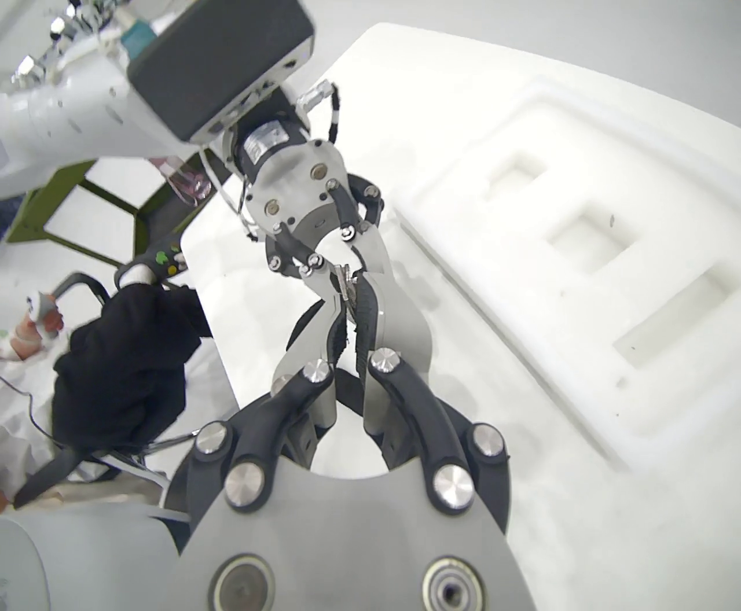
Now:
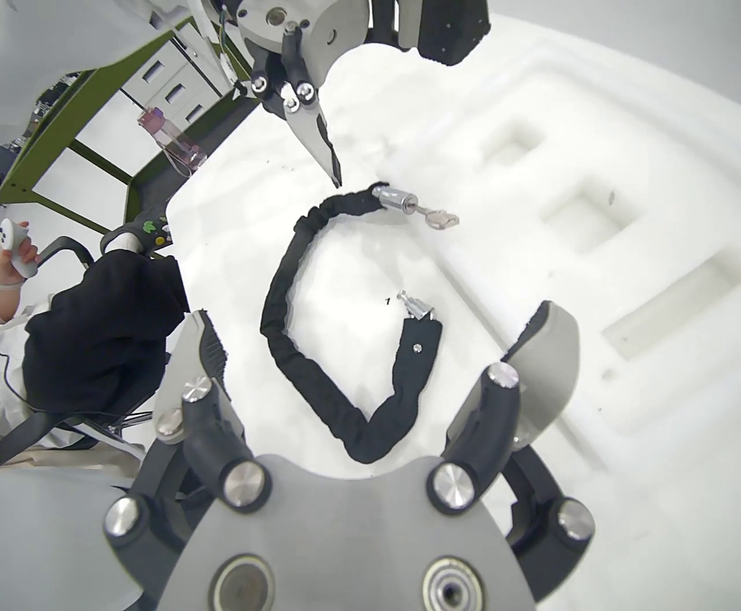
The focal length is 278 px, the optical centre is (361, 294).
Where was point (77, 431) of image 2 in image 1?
[102, 463]
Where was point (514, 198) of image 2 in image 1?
[522, 224]
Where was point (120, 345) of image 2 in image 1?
[144, 376]
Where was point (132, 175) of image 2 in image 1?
[138, 206]
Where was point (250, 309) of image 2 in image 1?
[275, 335]
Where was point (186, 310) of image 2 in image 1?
[204, 335]
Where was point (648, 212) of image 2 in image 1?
[646, 231]
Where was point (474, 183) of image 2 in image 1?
[484, 211]
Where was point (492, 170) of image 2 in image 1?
[500, 199]
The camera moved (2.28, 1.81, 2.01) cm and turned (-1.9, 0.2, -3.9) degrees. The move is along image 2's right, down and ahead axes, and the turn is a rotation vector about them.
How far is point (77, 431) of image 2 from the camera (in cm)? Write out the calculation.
Same point in image 1: (102, 463)
Lens distortion: too large to triangulate
Depth ≈ 59.6 cm
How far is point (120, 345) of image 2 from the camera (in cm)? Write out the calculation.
Same point in image 1: (144, 376)
Lens distortion: too large to triangulate
Depth ≈ 50.4 cm
